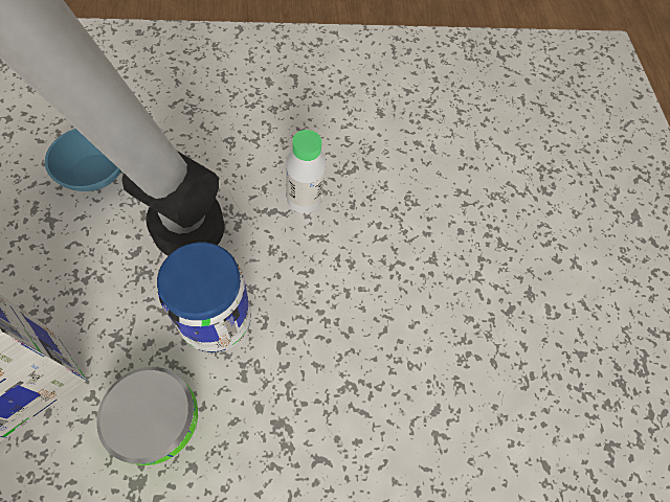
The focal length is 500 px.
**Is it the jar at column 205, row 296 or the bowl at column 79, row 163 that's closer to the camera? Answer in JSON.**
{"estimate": "jar"}

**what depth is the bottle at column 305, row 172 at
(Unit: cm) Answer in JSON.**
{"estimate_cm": 52.2}

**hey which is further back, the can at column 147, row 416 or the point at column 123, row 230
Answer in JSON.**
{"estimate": "point at column 123, row 230"}

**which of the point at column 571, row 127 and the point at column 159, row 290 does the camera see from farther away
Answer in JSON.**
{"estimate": "point at column 571, row 127"}

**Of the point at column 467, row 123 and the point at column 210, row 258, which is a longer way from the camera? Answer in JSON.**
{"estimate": "point at column 467, row 123"}

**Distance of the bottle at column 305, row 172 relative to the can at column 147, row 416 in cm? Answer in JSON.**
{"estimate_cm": 28.1}

